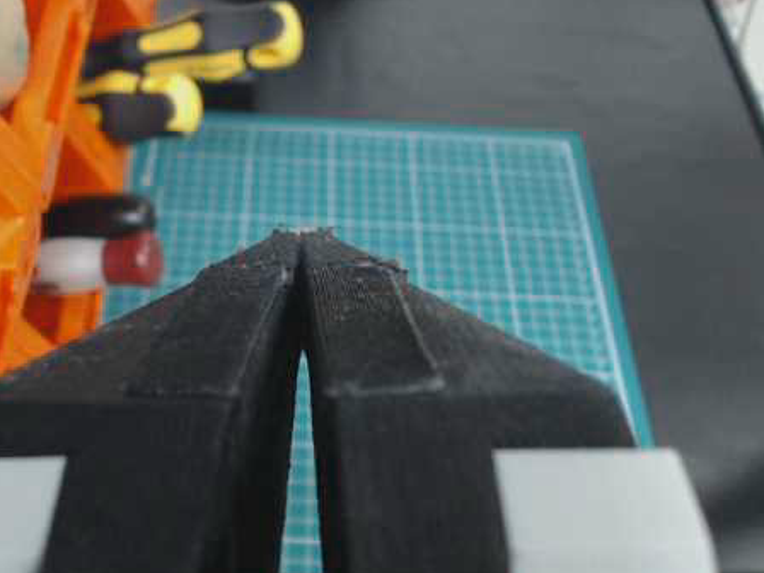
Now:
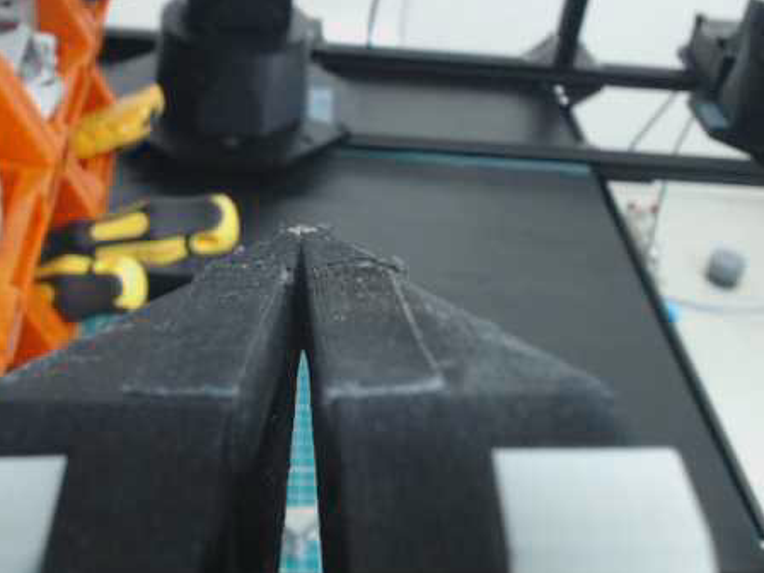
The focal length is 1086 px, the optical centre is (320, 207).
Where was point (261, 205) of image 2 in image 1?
[328, 4]
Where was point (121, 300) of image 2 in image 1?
[175, 123]
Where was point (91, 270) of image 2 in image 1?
[139, 89]
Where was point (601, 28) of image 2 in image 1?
out of view
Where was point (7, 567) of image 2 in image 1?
on the gripper
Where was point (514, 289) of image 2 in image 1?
[599, 94]
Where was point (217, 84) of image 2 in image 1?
out of view
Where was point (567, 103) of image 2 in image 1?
out of view
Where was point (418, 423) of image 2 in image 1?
on the gripper
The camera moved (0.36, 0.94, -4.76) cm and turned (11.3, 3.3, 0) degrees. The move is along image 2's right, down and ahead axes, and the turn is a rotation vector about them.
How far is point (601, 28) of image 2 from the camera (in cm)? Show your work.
In image 1: out of view, so can't triangulate
Estimated depth ~ 205.9 cm
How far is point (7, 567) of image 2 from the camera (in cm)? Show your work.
In image 1: it moves with the camera, so can't triangulate
Estimated depth ~ 6.3 cm
